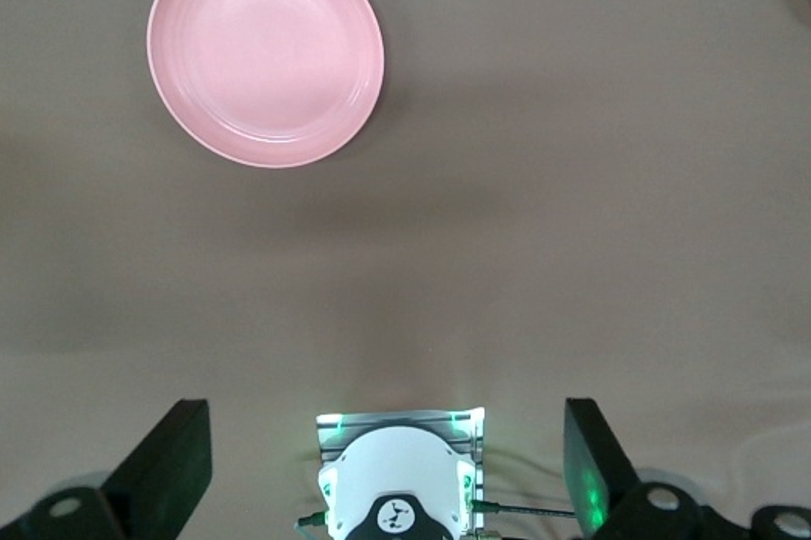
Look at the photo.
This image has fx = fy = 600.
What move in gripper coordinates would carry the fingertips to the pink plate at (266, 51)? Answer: left 13.2 cm, up 14.7 cm, forward 37.8 cm
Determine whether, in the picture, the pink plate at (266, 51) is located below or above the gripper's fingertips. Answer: above
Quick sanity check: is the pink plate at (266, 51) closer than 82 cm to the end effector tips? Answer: yes
